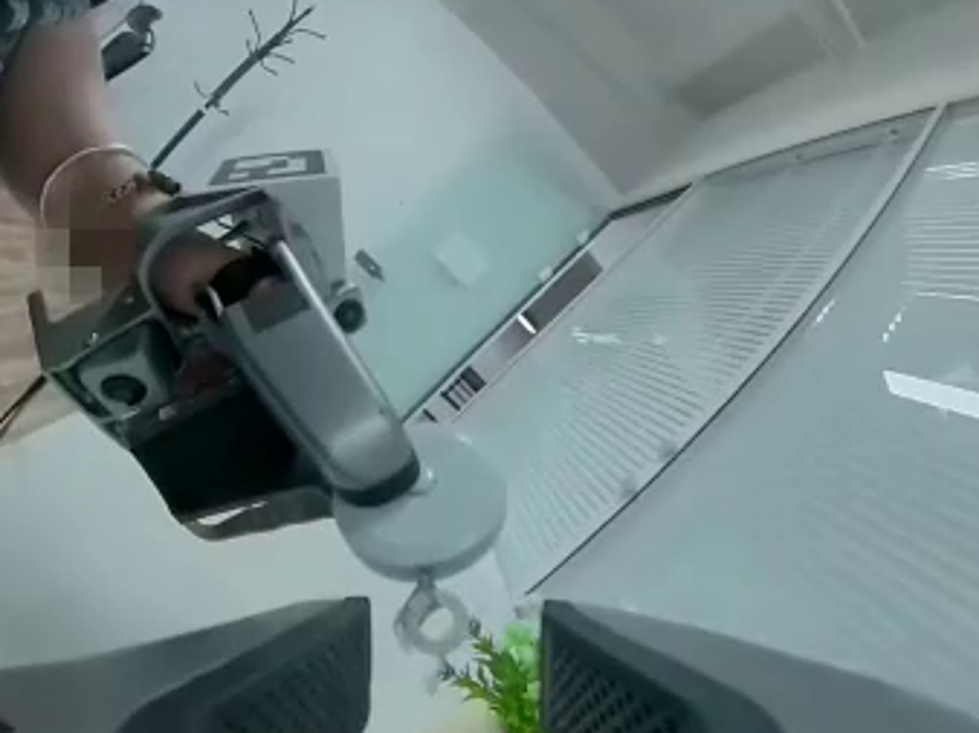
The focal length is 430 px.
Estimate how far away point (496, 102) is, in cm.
226.8
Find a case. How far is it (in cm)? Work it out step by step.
Pixel: (418, 508)
Edges: (369, 566), (482, 457)
Span in pixels = √((482 - 369)² + (566 - 457)²) = 157 px
Real span ≈ 4.6 cm
Distance = focal length × real span / span in pixels = 430 × 4.6 / 157 = 12.6 cm
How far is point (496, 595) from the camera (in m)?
0.70
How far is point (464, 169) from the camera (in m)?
2.34
